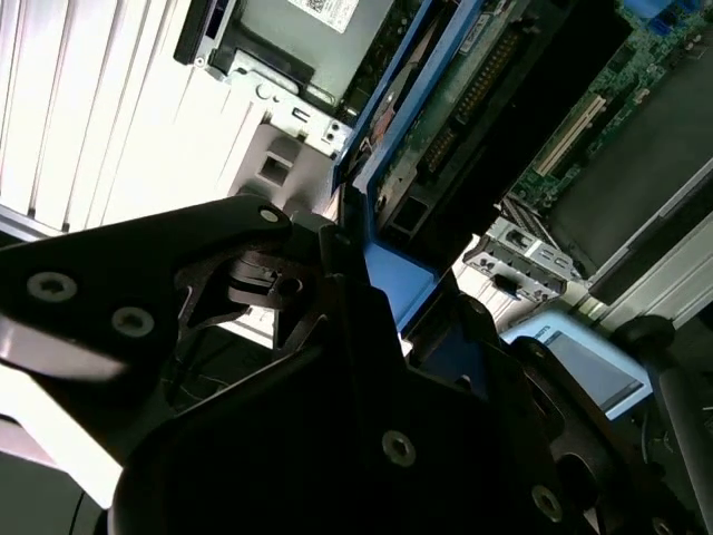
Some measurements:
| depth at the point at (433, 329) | 13.2 centimeters |
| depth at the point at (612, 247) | 33.8 centimeters |
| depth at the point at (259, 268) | 10.7 centimeters |
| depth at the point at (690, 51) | 38.4 centimeters |
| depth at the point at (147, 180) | 48.9 centimeters |
